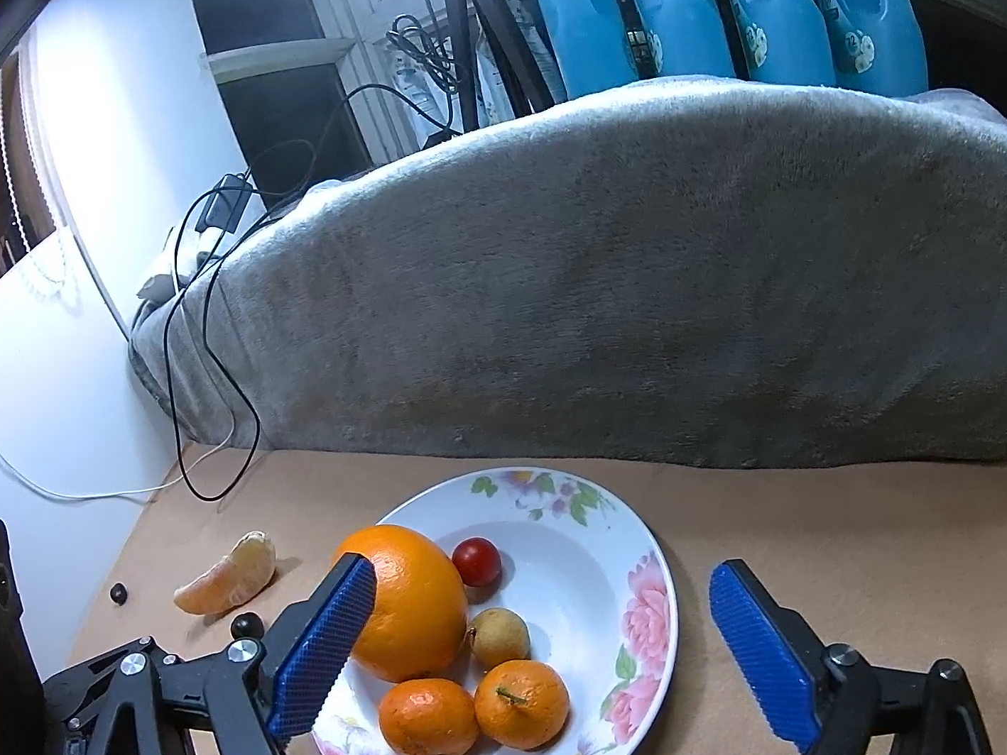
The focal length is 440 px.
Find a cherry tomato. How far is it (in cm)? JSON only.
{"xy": [475, 557], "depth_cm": 20.3}
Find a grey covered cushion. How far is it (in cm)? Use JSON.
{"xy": [704, 272], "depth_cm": 15.5}
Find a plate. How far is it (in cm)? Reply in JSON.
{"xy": [586, 573], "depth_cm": 18.8}
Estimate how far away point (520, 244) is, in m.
0.171
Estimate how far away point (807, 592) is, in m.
0.158
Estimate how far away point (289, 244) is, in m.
0.200
